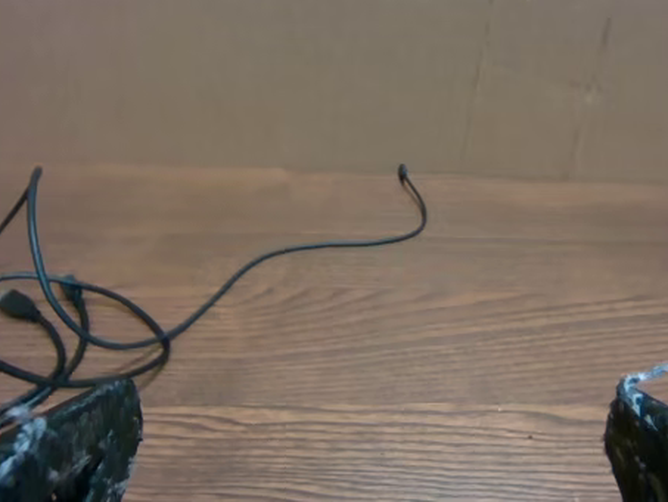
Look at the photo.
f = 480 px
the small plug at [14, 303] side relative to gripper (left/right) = Left.
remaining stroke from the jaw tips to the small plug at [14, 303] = 222mm.
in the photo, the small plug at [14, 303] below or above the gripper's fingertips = Above.
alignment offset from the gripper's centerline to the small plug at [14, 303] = 271mm to the left; 126mm down.
